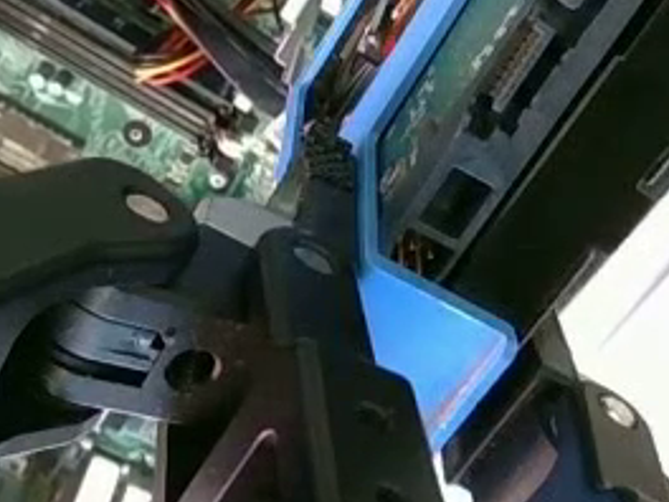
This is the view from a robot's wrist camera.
### Please identify which of the spot at <391, 183> and the spot at <601, 186> is nearest the camera.
spot at <601, 186>

### Find which of the spot at <140, 333> and the spot at <639, 252> lies farther from the camera.
spot at <639, 252>

### From the viewpoint of this shot, is the spot at <216, 49> under 100 millimeters away?
no

